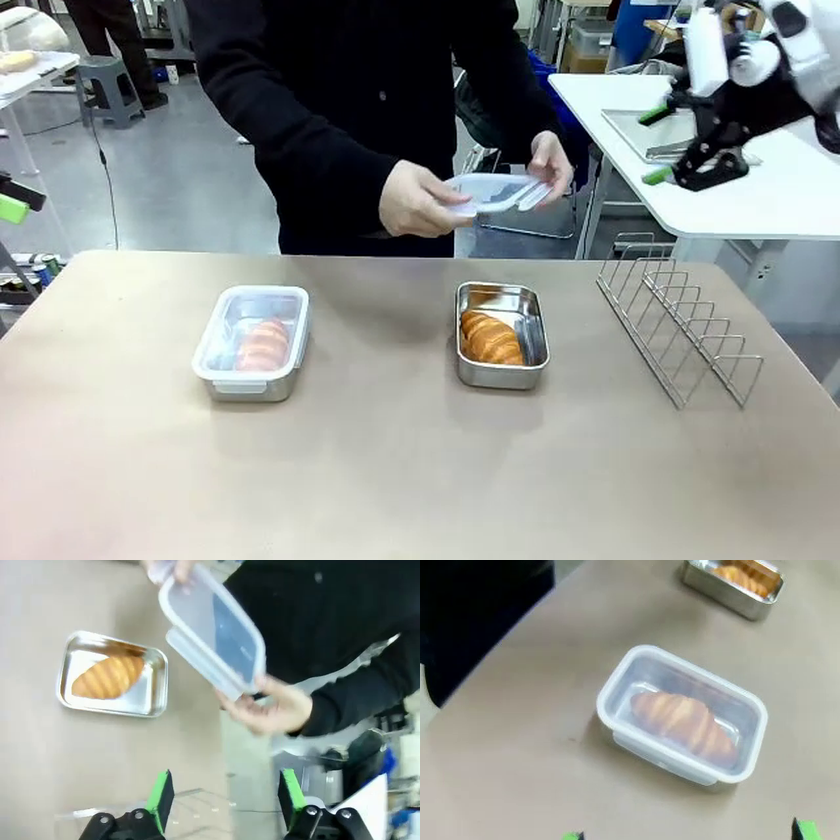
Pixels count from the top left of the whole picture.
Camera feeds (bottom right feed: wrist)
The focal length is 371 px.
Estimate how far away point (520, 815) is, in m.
0.37
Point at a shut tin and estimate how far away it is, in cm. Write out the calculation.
Position in the image: (683, 712)
Endpoints: (607, 681), (757, 754)
Size in the image = √((757 - 607)² + (754 - 681)²) = 167 px
True size ≈ 19.7 cm
Depth = focal length · true size / size in the image = 371 · 19.7 / 167 = 43.8 cm
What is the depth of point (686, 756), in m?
0.40
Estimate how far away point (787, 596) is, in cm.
73.5
